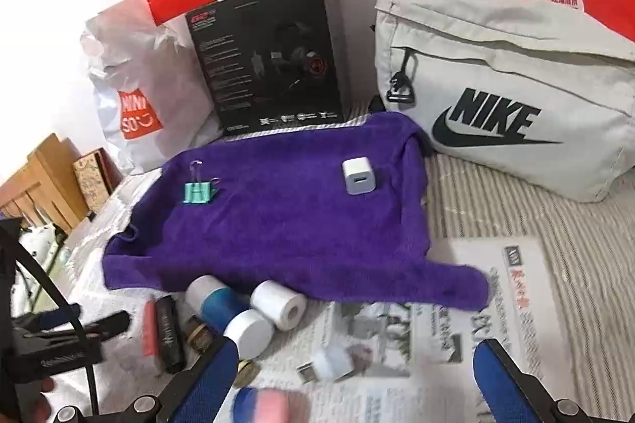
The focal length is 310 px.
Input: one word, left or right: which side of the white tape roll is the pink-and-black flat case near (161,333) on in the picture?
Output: left
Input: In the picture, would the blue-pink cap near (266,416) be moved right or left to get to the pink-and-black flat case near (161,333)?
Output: left
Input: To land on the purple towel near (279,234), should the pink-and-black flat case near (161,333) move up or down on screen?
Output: up
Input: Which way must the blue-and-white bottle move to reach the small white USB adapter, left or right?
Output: right
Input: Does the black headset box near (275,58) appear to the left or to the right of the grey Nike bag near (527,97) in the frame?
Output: left
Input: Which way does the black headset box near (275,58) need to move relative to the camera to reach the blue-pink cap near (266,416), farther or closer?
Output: closer
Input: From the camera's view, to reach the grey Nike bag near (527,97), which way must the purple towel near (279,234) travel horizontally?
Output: right
